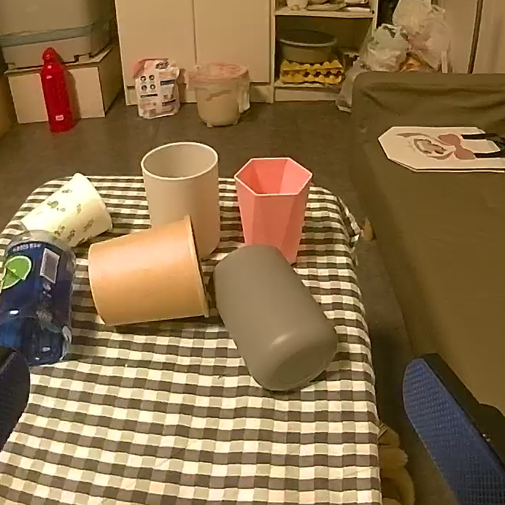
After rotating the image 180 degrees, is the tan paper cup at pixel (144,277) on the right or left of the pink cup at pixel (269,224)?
right
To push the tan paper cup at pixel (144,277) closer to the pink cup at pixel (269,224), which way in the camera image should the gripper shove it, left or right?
right
